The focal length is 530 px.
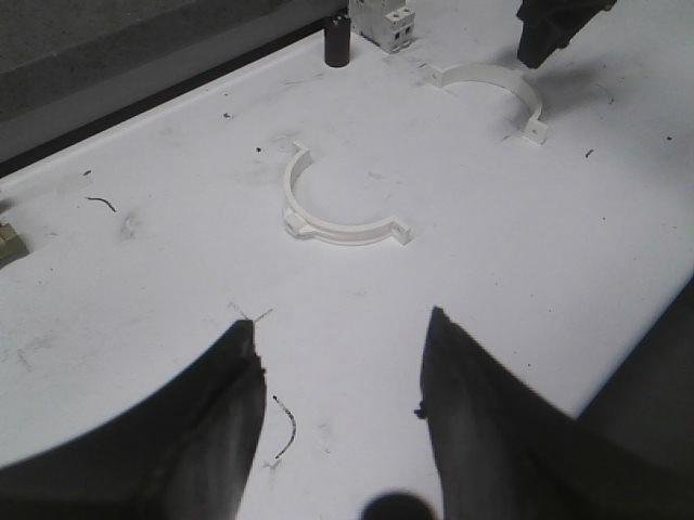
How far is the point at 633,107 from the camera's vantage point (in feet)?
1.925

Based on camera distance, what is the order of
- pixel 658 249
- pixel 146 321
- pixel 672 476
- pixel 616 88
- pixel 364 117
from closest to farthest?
pixel 672 476 → pixel 146 321 → pixel 658 249 → pixel 364 117 → pixel 616 88

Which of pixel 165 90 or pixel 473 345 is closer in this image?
pixel 473 345

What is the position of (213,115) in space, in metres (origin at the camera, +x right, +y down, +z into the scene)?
(-0.141, -0.127, 0.559)

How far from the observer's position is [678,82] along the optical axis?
0.618 meters

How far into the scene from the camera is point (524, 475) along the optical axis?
0.070 m

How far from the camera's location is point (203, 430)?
3.10 inches

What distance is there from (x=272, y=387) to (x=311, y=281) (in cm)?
9.3

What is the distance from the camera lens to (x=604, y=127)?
0.564 metres

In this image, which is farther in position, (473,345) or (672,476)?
(473,345)

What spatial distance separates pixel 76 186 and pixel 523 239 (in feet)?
1.328

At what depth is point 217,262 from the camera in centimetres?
44.3

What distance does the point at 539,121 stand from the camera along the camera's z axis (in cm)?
53.4

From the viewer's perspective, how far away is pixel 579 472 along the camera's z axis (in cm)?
6.5

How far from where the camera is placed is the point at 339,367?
38.7cm

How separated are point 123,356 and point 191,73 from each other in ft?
1.081

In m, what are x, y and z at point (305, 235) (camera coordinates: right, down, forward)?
(-0.037, 0.000, 0.454)

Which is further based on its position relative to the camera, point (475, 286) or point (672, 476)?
point (475, 286)

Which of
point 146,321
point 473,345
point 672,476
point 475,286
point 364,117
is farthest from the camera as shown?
point 364,117

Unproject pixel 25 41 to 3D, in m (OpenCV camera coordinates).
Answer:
(-0.280, -0.169, 0.465)

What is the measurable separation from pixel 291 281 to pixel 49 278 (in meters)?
0.192

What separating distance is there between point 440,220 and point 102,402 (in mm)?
303

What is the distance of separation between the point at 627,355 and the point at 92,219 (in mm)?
448
